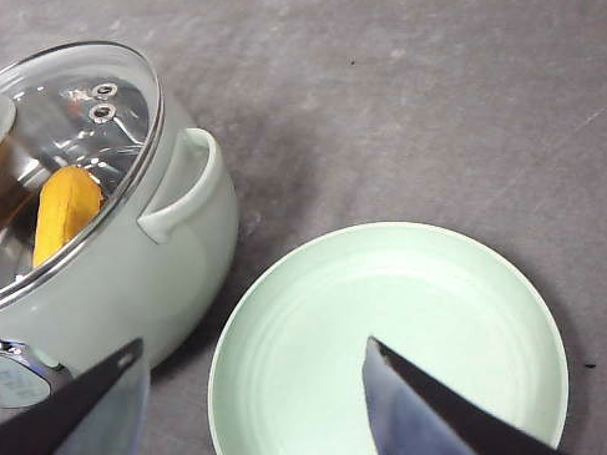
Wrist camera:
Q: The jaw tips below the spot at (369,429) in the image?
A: No.
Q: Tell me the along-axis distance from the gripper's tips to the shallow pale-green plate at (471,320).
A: The shallow pale-green plate at (471,320): 17.6 centimeters.
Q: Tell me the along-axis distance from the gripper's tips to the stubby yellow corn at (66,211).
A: The stubby yellow corn at (66,211): 27.5 centimeters.
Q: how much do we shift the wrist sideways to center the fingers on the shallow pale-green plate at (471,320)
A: It's 12.6 centimeters to the right.
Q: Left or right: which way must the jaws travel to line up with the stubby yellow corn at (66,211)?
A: Left for the stubby yellow corn at (66,211).
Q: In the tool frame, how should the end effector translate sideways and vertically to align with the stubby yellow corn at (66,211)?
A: Move 13.7 centimeters to the left and 5.3 centimeters down.
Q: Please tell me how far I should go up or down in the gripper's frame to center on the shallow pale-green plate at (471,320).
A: You'd move 8.9 centimeters down.
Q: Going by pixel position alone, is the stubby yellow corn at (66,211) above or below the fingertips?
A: The stubby yellow corn at (66,211) appears above the fingertips in the picture.
